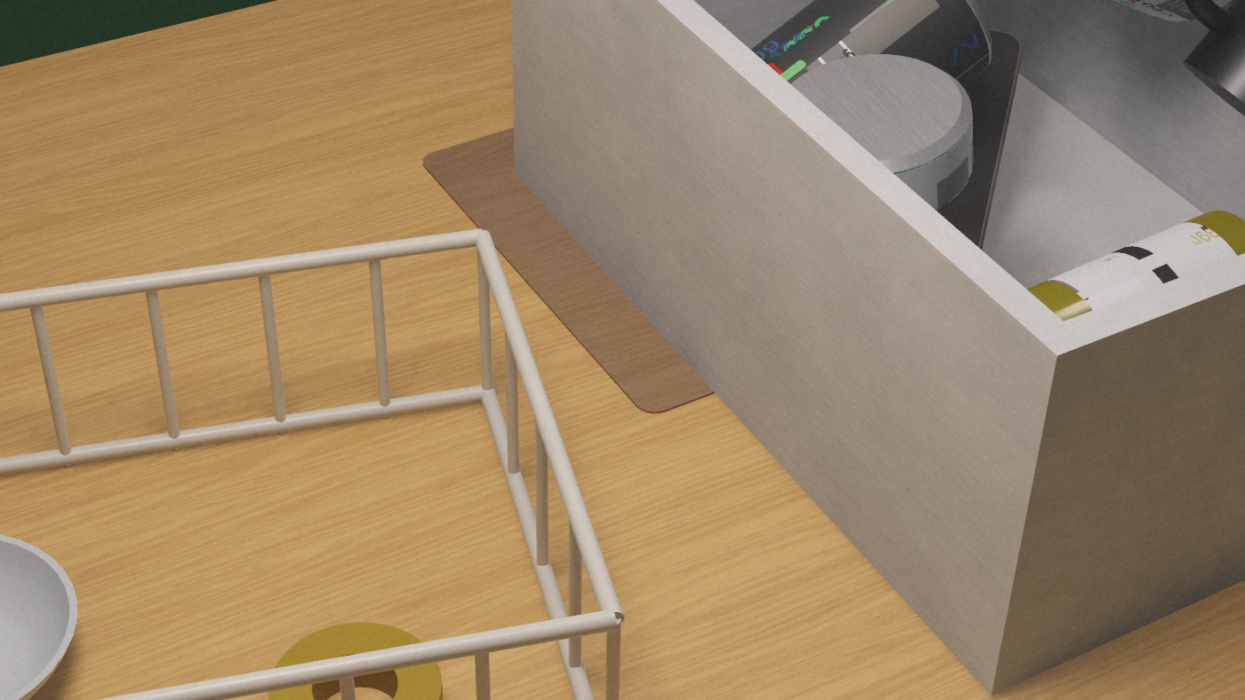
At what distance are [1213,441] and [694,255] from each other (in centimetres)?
24.5

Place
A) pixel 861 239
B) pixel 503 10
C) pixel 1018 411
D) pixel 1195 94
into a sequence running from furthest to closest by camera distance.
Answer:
pixel 503 10 > pixel 1195 94 > pixel 861 239 > pixel 1018 411

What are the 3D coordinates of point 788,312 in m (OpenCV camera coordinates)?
(0.068, -0.015, 0.854)

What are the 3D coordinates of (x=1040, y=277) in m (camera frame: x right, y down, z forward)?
(0.201, -0.035, 1.005)

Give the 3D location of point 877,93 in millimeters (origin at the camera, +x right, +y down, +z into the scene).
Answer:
(108, -108, 882)

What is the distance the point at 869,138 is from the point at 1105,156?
271 mm

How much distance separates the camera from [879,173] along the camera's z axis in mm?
776

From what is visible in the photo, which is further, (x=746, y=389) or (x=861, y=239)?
(x=746, y=389)

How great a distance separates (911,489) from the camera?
809mm

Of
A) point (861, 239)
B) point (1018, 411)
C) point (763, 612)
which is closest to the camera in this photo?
point (1018, 411)

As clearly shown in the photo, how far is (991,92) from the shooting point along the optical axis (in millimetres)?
1037

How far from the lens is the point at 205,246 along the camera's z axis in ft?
3.345

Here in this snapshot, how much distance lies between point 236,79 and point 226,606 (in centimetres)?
39.6

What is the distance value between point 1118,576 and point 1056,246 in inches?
10.40

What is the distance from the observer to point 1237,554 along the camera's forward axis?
2.751ft

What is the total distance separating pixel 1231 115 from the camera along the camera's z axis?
39.70 inches

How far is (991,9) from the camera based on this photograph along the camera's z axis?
1152mm

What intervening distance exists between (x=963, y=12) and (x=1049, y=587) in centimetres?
28.8

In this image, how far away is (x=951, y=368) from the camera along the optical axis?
29.79 inches

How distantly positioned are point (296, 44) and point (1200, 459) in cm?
59.3

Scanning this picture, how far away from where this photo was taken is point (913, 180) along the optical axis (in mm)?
852

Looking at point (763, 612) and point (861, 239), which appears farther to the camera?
point (763, 612)
